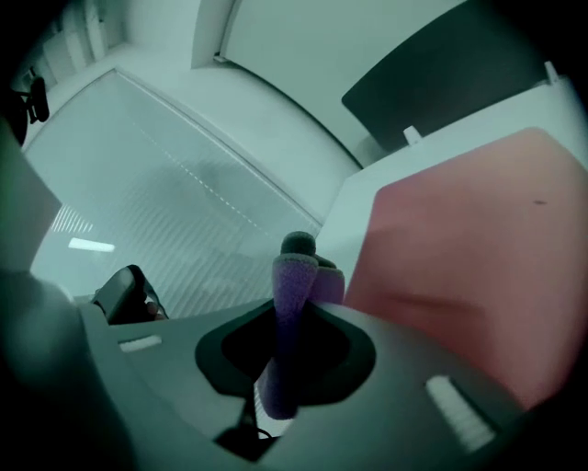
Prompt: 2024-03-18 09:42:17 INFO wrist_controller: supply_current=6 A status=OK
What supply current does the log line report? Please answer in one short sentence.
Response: The log line reports a supply current of 6 A.

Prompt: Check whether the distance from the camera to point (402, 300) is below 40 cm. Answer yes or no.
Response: Yes

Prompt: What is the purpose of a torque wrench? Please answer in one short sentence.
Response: A torque wrench is used to tighten fasteners to a specified torque.

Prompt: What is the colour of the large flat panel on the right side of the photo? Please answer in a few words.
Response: Pinkish red.

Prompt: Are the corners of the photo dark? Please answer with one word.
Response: Yes

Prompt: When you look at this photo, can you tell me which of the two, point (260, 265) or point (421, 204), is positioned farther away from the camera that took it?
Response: point (260, 265)

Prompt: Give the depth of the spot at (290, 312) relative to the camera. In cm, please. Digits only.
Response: 9.0

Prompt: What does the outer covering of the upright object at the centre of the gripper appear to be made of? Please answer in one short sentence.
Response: It appears to be made of a soft, fuzzy fabric or foam.

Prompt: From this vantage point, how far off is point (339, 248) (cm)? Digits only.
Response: 37.2

